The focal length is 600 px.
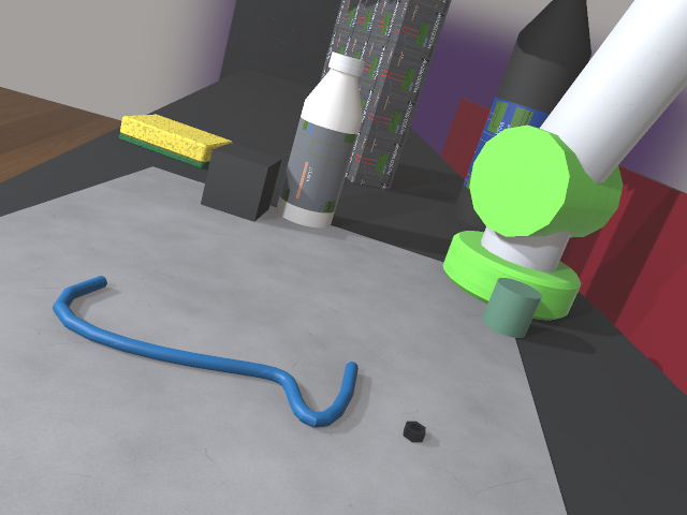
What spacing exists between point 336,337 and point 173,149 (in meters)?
0.36

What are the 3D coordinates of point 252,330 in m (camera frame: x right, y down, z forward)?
(-0.051, 0.041, 0.339)

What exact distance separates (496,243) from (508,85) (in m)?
0.29

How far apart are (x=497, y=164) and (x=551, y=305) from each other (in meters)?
0.12

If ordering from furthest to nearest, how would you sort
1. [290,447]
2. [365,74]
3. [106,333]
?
[365,74] > [106,333] > [290,447]

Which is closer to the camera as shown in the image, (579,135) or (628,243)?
(579,135)

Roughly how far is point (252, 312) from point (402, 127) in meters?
0.48

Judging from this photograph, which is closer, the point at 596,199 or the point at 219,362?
the point at 219,362

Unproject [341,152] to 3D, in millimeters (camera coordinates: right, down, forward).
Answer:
(-1, -93, 535)

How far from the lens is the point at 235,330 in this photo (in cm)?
33.3

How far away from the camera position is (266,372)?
293 mm

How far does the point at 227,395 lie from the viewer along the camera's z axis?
0.28 meters

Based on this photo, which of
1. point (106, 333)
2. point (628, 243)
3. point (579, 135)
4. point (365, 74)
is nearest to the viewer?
point (106, 333)

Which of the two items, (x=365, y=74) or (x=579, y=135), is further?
(x=365, y=74)

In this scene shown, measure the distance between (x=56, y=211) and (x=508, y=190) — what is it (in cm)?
33.8

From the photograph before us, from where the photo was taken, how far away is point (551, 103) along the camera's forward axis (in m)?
0.70

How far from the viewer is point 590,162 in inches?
18.23

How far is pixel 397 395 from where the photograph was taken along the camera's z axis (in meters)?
0.32

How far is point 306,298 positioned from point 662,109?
11.82 inches

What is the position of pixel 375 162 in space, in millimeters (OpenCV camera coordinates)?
(41, -124, 785)

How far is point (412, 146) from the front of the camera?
1327mm

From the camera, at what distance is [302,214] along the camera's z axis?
547 millimetres

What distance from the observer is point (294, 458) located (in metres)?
0.25
